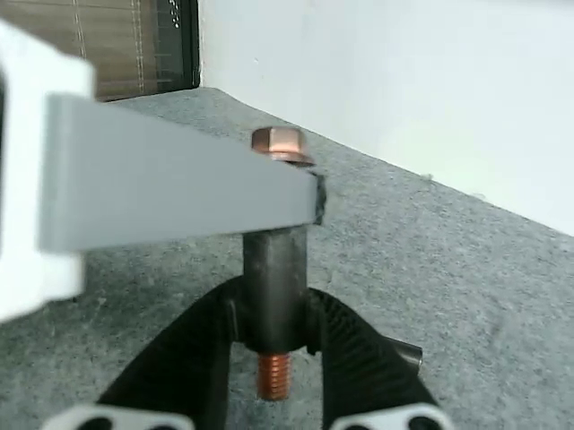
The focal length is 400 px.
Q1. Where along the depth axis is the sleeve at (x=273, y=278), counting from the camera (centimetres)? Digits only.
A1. 10.2

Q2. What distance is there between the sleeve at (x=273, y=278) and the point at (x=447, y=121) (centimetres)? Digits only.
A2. 40.9

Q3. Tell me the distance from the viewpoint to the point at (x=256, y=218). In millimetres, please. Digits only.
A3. 86

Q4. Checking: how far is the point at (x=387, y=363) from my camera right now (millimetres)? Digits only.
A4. 88

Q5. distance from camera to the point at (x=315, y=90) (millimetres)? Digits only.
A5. 561

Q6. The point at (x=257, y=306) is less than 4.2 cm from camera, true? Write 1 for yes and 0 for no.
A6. 0

